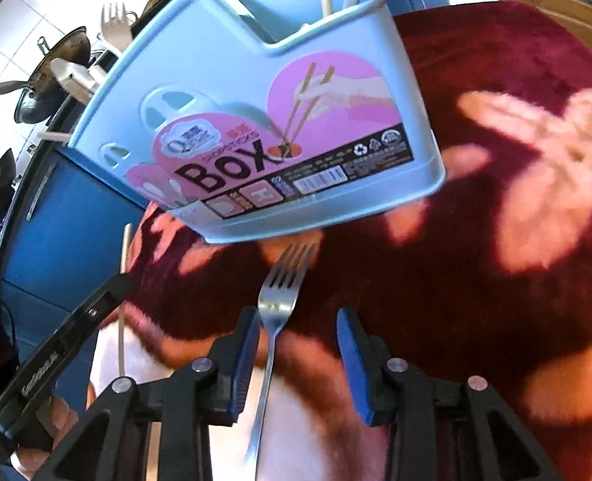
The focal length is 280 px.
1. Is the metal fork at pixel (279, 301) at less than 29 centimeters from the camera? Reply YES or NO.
YES
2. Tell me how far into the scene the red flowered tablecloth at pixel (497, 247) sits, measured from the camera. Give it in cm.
about 9.9 centimeters
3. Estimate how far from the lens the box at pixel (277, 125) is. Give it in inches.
about 4.2 inches
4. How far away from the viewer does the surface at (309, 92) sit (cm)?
about 9.2 centimeters
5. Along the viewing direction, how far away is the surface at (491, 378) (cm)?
about 7.6 centimeters
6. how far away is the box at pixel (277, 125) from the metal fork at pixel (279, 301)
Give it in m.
about 0.085 meters
